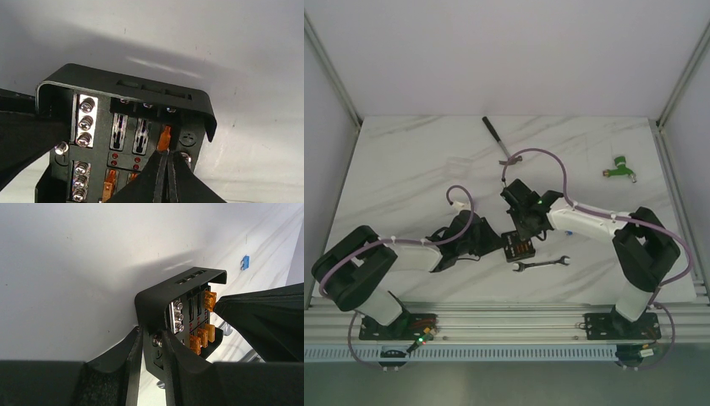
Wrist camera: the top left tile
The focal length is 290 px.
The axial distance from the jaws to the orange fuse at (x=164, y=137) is 1.0cm.
